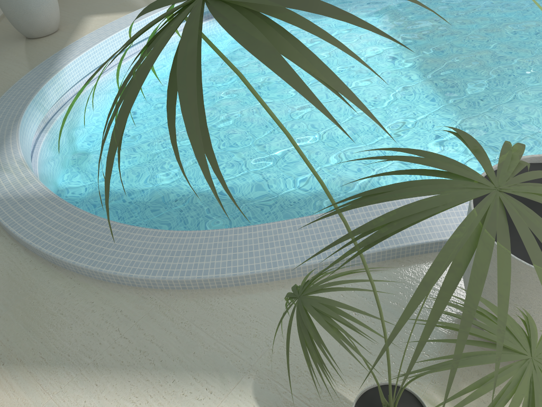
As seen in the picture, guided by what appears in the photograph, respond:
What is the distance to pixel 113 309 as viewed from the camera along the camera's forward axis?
7.70 feet

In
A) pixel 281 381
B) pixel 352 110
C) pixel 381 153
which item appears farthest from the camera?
pixel 352 110

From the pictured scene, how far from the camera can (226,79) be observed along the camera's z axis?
4.76 metres

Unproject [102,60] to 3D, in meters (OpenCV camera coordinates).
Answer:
(-1.84, -1.55, 5.11)

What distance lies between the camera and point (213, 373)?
2015mm

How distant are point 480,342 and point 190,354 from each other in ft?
4.49

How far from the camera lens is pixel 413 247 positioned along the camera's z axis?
2338 millimetres

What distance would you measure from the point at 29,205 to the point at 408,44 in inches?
153

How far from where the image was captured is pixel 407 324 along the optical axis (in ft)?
6.85

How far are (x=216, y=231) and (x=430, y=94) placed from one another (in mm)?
2494

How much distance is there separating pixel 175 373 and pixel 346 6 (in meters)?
5.26

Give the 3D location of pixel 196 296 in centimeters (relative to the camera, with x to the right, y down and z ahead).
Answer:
(-37, 46, 235)

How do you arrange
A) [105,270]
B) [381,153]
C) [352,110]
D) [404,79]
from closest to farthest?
[105,270] < [381,153] < [352,110] < [404,79]

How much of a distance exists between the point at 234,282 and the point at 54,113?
10.8 ft

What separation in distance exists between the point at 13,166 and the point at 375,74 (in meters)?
3.18

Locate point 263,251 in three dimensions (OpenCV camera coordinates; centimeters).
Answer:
(-4, 25, 242)

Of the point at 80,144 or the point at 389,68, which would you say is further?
the point at 389,68

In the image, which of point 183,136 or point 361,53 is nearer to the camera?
point 183,136

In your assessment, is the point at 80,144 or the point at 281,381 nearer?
the point at 281,381

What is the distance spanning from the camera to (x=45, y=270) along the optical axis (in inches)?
103

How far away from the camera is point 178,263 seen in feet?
7.96

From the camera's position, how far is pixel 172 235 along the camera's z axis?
2590 mm

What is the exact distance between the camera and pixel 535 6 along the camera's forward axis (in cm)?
522
